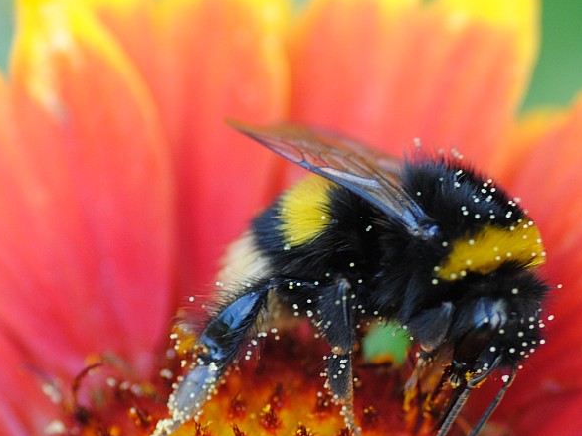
At what distance from the camera does the orange petal at [71, 191] appear in millimeters?
=> 92
Not the pixel distance, the real one: how far is the macro close-up of bee at [374, 275] from the orange petal at [71, 191] in millimeters?
=> 25
